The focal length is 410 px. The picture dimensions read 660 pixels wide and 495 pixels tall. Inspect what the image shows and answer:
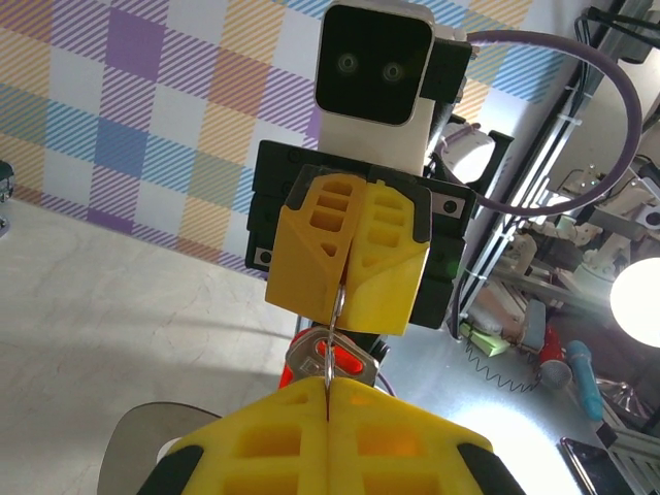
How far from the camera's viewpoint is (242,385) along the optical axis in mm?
496

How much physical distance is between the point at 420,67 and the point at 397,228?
6.6 centimetres

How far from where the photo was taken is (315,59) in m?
0.65

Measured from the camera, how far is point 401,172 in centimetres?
16.7

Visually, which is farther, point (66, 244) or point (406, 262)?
point (66, 244)

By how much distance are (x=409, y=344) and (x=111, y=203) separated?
0.61 meters

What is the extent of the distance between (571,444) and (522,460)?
0.363ft

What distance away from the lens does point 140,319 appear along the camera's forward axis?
53.5cm

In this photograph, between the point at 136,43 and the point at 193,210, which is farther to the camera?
the point at 193,210

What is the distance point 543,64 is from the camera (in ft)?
2.10

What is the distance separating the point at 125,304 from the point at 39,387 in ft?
0.52

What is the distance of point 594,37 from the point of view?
0.58 meters

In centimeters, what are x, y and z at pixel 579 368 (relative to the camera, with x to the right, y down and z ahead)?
(49.4, 23.2, 77.7)

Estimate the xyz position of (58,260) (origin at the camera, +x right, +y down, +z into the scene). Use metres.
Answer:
(-0.385, 0.017, 0.582)

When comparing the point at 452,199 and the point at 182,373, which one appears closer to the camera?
the point at 452,199

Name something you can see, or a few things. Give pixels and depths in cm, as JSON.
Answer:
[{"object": "red key", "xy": [345, 361], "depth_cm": 11.7}]

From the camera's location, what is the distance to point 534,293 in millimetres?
1169

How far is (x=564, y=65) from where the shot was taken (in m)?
0.64
